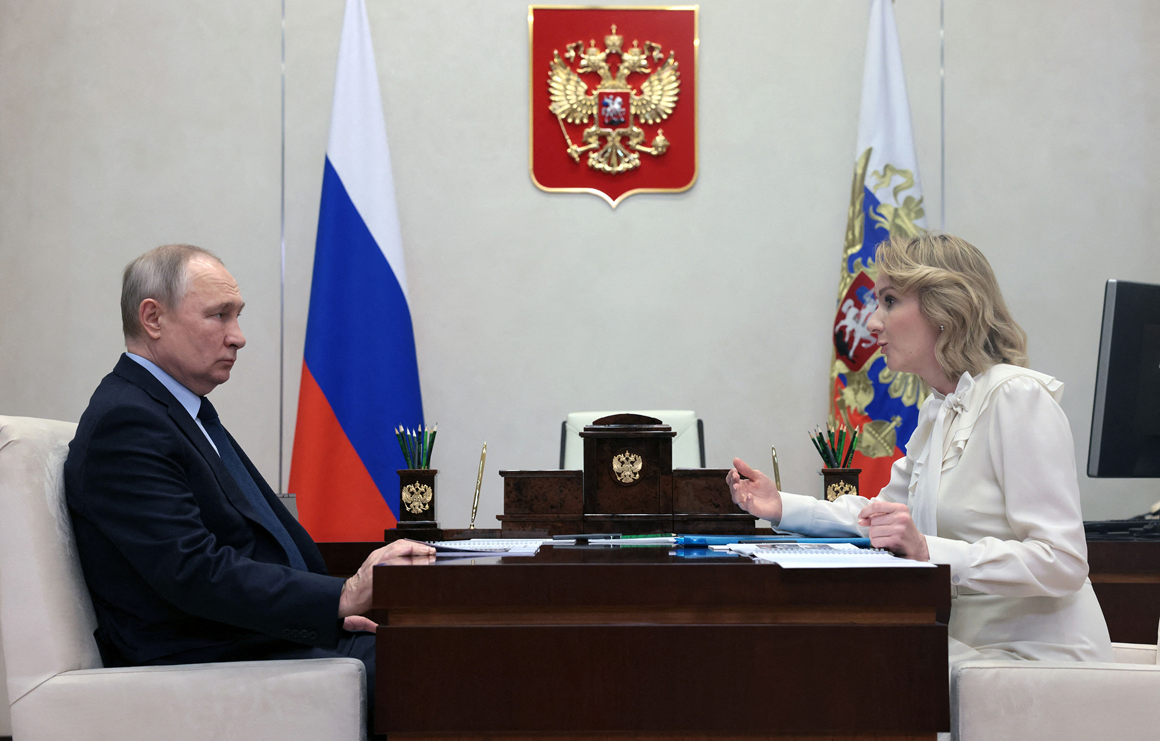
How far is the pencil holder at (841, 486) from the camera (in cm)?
245.9
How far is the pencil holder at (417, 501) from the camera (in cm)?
224.2
